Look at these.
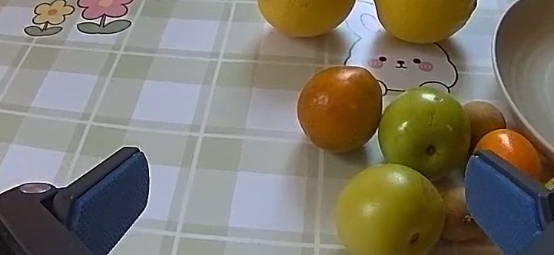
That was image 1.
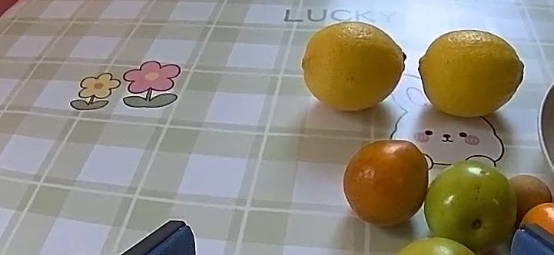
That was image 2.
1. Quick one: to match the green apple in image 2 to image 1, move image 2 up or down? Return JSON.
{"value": "up"}
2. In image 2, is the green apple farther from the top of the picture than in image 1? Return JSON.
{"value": "yes"}
